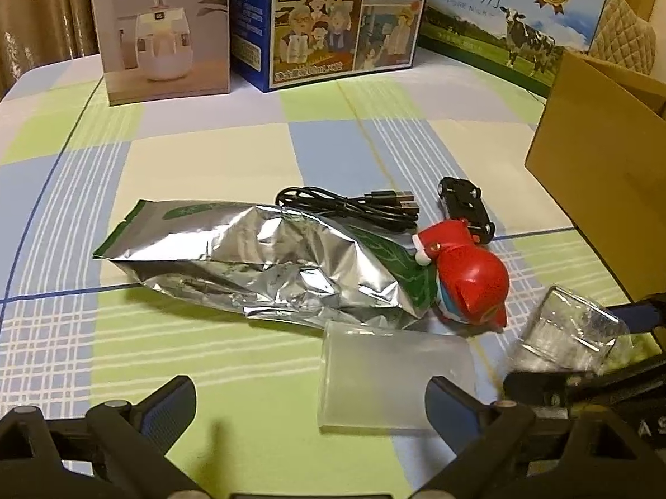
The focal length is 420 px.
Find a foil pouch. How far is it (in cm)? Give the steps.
Position in the image: (255, 261)
Endpoints: (259, 318), (273, 205)
Size in pixels = sqrt((273 - 259)**2 + (318 - 205)**2) = 114 px
Actual size ~ 6.1 cm
Distance = focal length * actual size / size in pixels = 420 * 6.1 / 114 = 22.5 cm
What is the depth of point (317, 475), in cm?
17.5
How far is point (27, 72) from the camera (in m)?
0.456
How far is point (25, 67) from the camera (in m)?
1.048
